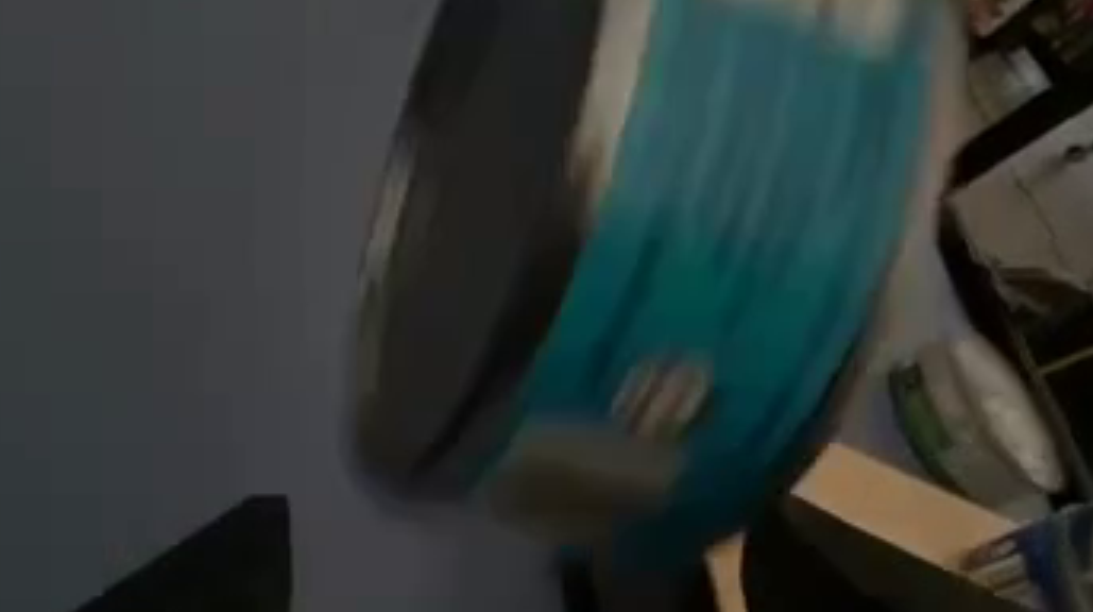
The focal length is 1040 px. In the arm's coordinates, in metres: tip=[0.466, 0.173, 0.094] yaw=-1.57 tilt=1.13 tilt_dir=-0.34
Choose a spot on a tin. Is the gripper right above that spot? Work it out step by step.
Tin: pixel (667, 160)
Where the gripper would land: (516, 537)
Offset right in the picture ~ -0.021 m (as if seen from straight overhead; perspective puts the point's pixel right of the landing spot)
Offset up in the picture ~ 0.006 m
Picture right, in the arm's axes = (cos(yaw), sin(yaw)) = (cos(-1.57), sin(-1.57)) = (0.001, -1.000)
Picture up, in the arm's axes = (-sin(yaw), cos(yaw)) = (1.000, 0.001)
Move = offset right * picture right + offset up * picture up = -0.021 * (0.001, -1.000) + 0.006 * (1.000, 0.001) = (0.006, 0.021) m
Target = tip + move = (0.466, 0.173) + (0.006, 0.021) = (0.472, 0.194) m
Distance to move = sqrt(0.006**2 + 0.021**2) = 0.022 m
Lined up (within 0.02 m)? 0.022 >= 0.02, so no
